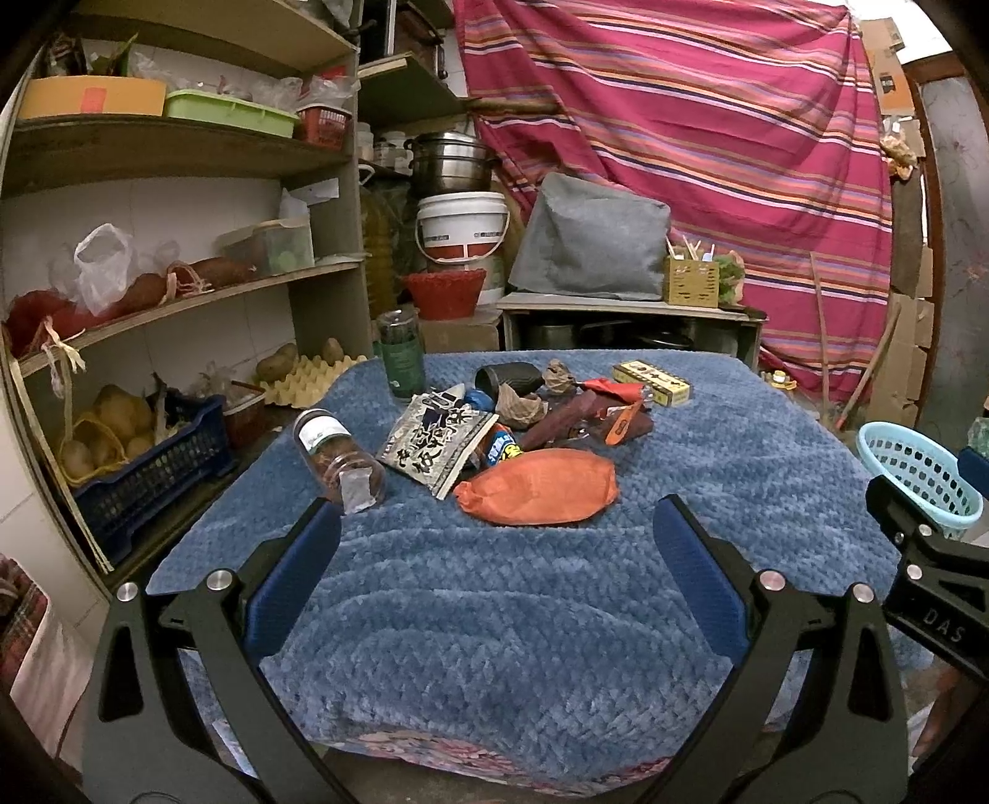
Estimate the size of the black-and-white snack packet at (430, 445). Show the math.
Actual span ≈ 9.2 cm
Edge pixels: (408, 477), (464, 400)
Span in pixels = √((464 - 408)² + (477 - 400)²) = 95 px
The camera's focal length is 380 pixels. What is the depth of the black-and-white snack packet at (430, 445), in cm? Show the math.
Distance from the camera = focal length · actual span / span in pixels = 380 · 9.2 / 95 = 36.8 cm
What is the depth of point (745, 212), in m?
1.071
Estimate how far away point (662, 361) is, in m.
0.617
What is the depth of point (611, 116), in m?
1.039
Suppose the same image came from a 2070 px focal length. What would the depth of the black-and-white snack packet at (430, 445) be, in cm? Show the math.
Distance from the camera = focal length · actual span / span in pixels = 2070 · 9.2 / 95 = 200.5 cm
